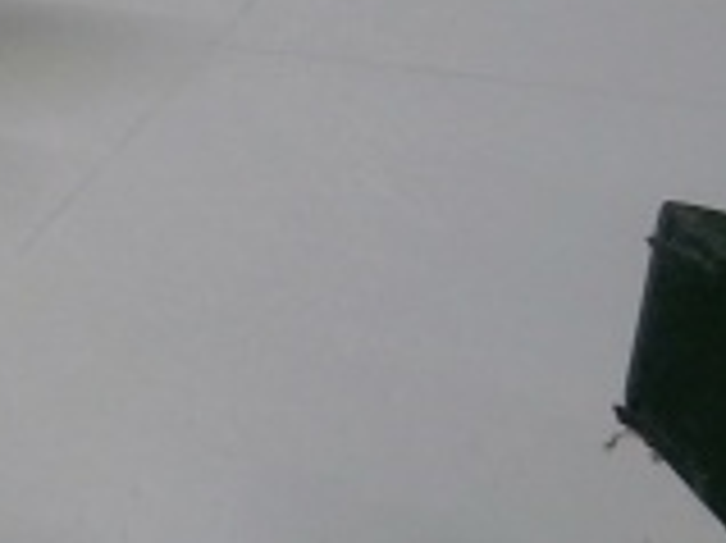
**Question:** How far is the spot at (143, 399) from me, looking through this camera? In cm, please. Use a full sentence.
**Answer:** The picture puts the spot at (143, 399) at a depth of 23.4 centimetres.

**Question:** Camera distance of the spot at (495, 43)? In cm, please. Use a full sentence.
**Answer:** Seen from the camera, the spot at (495, 43) lies at a depth of 36.8 centimetres.

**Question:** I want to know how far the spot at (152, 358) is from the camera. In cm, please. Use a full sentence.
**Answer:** The picture puts the spot at (152, 358) at a depth of 24.5 centimetres.

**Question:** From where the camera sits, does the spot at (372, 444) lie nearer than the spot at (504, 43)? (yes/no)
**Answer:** Yes.

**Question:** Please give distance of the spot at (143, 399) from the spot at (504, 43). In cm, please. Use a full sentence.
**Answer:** The real-world distance between the spot at (143, 399) and the spot at (504, 43) is approximately 20.3 centimetres.

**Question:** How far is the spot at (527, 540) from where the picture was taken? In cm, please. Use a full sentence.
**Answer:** The distance from the camera to the spot at (527, 540) is 20.9 centimetres.

